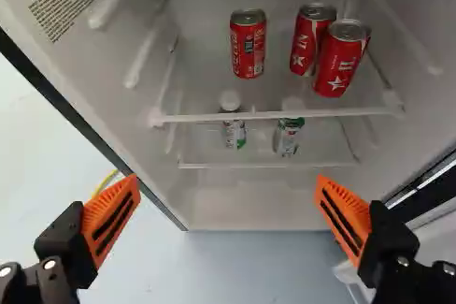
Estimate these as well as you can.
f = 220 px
[request] If the robot was trying to centre the fridge @ <109, 3>, did its aim overshoot to the left?
[reply] No.
[request] If someone blew on the fridge @ <109, 3> from the side facing away from the middle of the photo, which way would it drift in the image, right or left?
[reply] Right.
